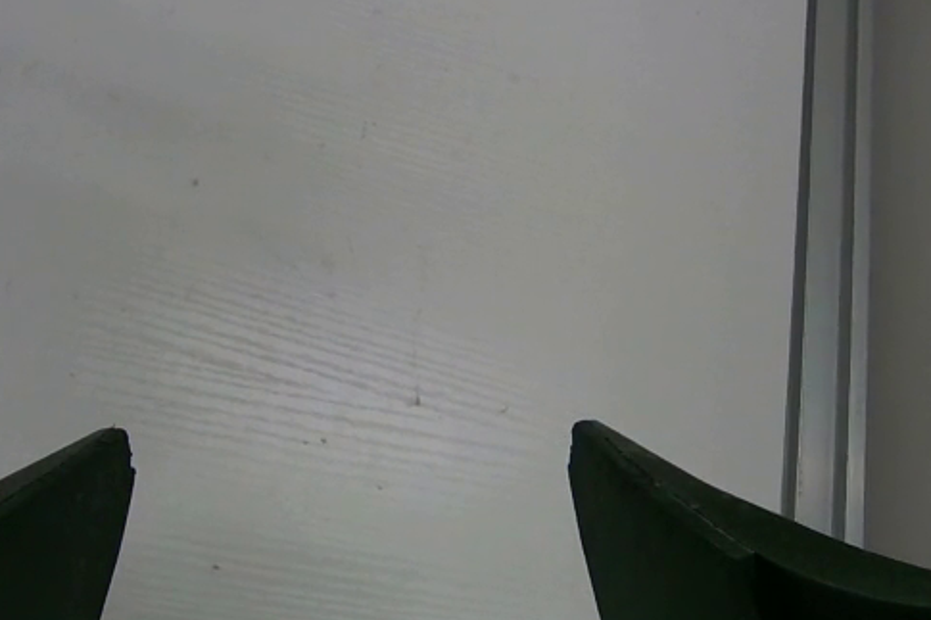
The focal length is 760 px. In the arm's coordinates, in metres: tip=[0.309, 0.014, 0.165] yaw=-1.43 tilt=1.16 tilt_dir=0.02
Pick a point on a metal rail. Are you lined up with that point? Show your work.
Metal rail: pixel (830, 204)
Spot straight below the gripper: (266, 494)
Gap right in the picture ≈ 0.294 m
Gap up in the picture ≈ 0.154 m
Picture right, in the arm's axes = (cos(yaw), sin(yaw)) = (cos(-1.43), sin(-1.43)) = (0.140, -0.990)
Picture up, in the arm's axes = (-sin(yaw), cos(yaw)) = (0.990, 0.140)
Move = gap right × picture right + gap up × picture up = 0.294 × (0.140, -0.990) + 0.154 × (0.990, 0.140) = (0.194, -0.269) m
Target = tip + move = (0.309, 0.014) + (0.194, -0.269) = (0.503, -0.255) m
Length of the move = √(0.194² + (-0.269)²) = 0.332 m
Lined up (within 0.02 m)? 0.332 ≥ 0.02, so no
